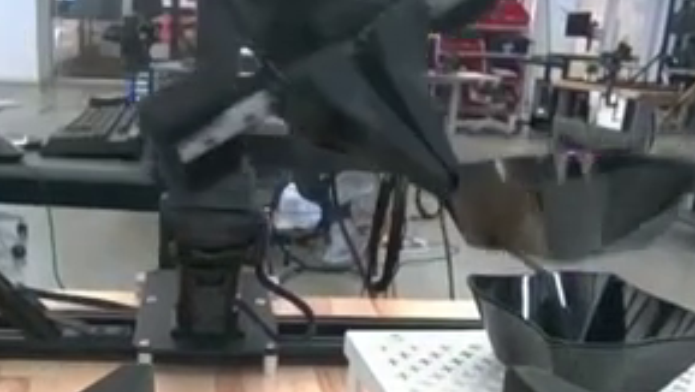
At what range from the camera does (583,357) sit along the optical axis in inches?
13.36

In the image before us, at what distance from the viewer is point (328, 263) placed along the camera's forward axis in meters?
3.456

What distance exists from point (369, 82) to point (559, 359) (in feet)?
0.474

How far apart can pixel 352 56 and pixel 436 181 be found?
0.068 metres

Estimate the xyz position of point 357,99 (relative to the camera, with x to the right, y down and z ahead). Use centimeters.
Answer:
(0.3, -4.0, 33.5)

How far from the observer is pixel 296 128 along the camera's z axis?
35.2 cm

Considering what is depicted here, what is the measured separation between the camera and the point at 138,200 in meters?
1.182

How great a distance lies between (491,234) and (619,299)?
0.499ft

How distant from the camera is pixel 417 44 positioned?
1.141 feet

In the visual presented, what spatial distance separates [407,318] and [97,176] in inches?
24.44

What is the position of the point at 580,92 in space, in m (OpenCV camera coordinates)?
(1.476, -0.651, 5.286)

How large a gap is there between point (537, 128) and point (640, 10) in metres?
0.935

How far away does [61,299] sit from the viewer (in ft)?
2.491

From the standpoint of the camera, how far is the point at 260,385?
63.3 cm

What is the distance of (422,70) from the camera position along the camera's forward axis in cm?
34.9

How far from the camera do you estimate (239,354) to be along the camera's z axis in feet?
2.162

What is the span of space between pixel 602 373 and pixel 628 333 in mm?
86

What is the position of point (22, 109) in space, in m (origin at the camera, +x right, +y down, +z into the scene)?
(-1.758, -0.470, 4.085)
